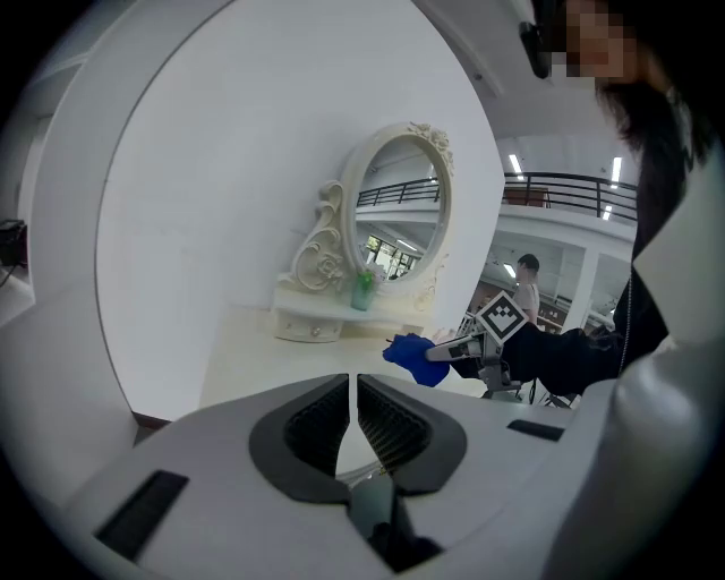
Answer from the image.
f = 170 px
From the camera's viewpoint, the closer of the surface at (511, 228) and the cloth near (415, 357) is the cloth near (415, 357).
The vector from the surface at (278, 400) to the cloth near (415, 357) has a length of 30.8 cm.
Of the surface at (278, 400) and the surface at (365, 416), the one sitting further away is the surface at (365, 416).
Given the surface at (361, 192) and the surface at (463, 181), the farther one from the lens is the surface at (463, 181).
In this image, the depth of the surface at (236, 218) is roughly 38.2 cm.
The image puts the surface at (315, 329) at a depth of 40.2 cm.
